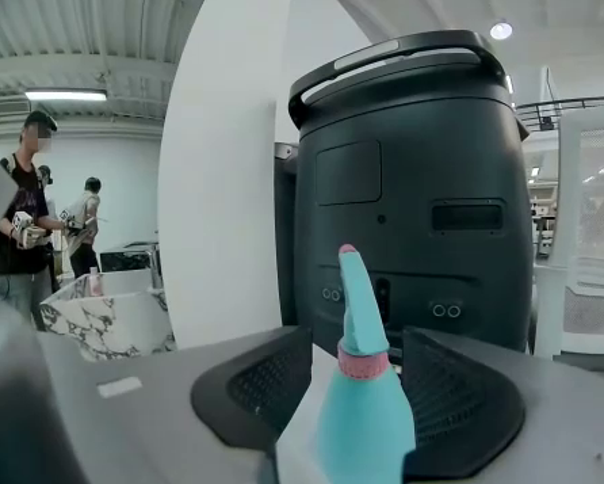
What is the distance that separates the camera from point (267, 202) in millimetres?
468

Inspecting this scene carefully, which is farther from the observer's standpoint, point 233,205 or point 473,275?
point 233,205

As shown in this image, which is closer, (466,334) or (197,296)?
(466,334)

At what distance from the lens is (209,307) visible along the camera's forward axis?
0.408 meters

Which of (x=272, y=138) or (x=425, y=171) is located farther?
(x=272, y=138)

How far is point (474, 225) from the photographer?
244mm

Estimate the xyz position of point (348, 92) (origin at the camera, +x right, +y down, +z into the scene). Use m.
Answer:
(0.085, -0.321, 0.369)

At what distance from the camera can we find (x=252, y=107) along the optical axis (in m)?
0.422

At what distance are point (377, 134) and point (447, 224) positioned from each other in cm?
21.0

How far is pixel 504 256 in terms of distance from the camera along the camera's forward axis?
222 mm

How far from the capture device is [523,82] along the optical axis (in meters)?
2.084

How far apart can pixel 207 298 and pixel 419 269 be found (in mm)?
402

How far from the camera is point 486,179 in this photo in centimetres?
22.6

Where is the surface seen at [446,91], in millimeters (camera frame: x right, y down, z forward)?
(237, -268, 243)

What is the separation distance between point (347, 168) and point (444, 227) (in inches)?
8.50

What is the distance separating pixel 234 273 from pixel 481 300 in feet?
1.536

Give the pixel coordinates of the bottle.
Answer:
(362,425)

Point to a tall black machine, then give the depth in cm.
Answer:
(408, 186), 30.4 cm

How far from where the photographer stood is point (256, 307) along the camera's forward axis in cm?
46.7
